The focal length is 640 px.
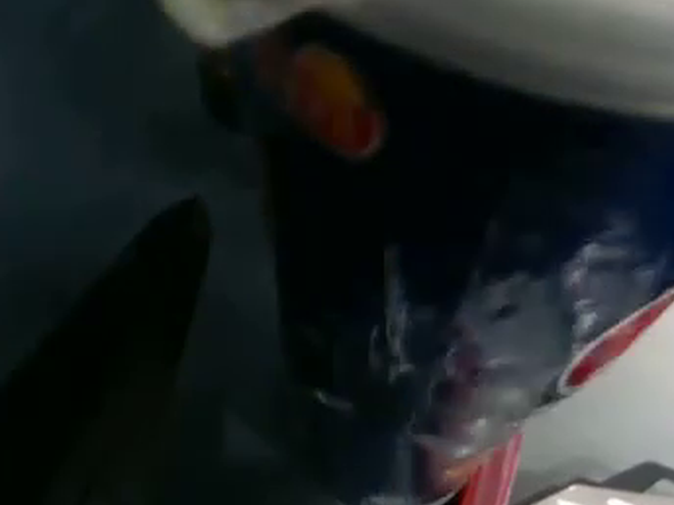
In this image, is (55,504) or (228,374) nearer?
(55,504)

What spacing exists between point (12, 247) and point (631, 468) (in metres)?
0.953

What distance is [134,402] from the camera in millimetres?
95

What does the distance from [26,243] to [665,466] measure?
992 millimetres

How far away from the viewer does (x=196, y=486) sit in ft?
0.687

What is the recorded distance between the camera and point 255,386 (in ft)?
0.740

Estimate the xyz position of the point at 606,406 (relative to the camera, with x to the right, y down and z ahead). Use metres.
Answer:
(0.450, 0.258, 1.027)

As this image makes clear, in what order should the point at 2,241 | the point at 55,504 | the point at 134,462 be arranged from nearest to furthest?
the point at 55,504 → the point at 134,462 → the point at 2,241

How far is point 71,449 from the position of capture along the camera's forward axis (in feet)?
0.256

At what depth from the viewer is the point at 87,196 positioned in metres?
0.264

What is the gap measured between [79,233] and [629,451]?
974mm

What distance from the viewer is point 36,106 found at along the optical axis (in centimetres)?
28.6

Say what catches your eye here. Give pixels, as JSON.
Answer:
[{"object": "can", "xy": [455, 278]}]

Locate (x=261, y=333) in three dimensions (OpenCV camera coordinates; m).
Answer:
(-0.026, 0.029, 0.235)

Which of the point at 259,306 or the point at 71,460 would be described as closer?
the point at 71,460

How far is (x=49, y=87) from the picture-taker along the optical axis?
11.48 inches

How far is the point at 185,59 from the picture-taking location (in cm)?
30.2

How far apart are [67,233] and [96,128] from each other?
0.168ft
